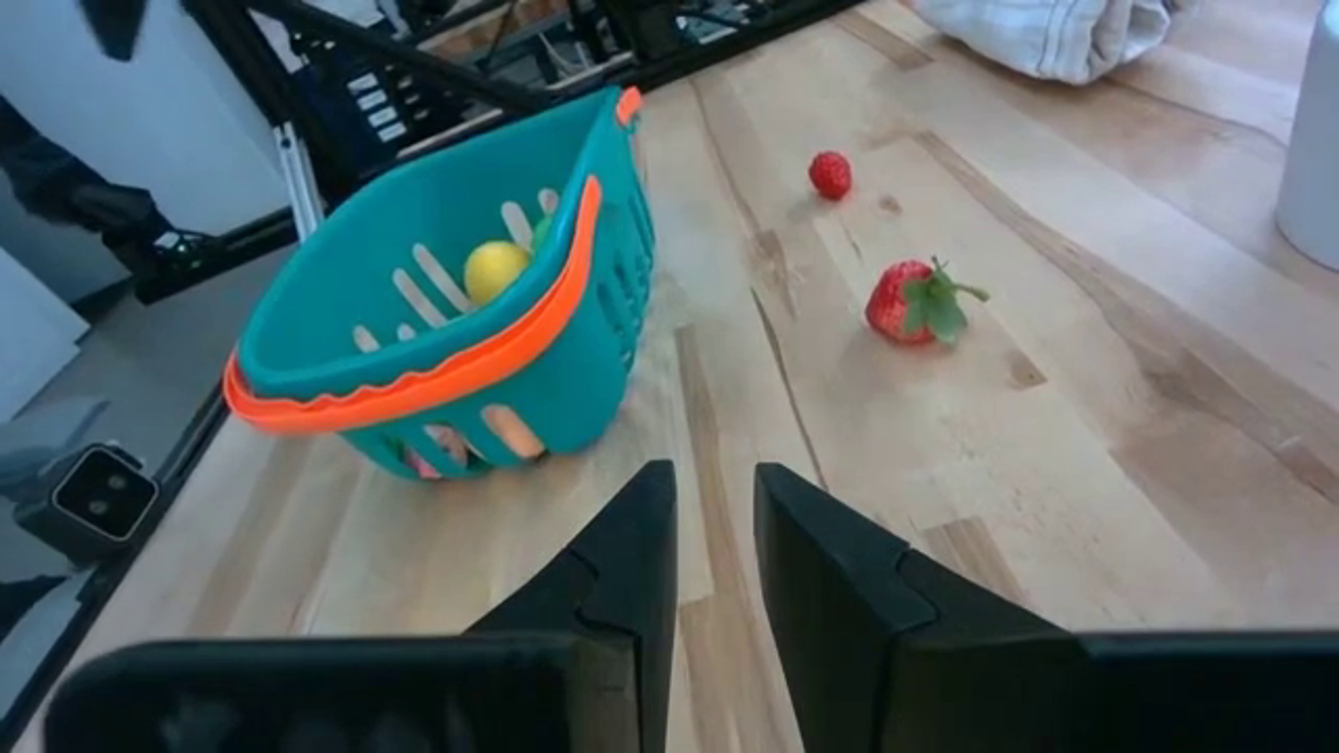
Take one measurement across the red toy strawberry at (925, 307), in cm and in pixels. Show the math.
True size ≈ 3.7 cm
Edges: (881, 277), (958, 330)
Apparent size = √((958 − 881)² + (330 − 277)²) = 93 px
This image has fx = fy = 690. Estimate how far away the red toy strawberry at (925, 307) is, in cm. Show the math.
Depth = focal length × true size ÷ apparent size = 690 × 3.7 ÷ 93 = 27.5 cm
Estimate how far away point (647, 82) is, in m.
0.671
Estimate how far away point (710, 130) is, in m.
0.539
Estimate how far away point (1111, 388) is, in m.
0.233
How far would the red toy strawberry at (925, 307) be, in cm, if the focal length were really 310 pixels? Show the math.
Depth = focal length × true size ÷ apparent size = 310 × 3.7 ÷ 93 = 12.3 cm
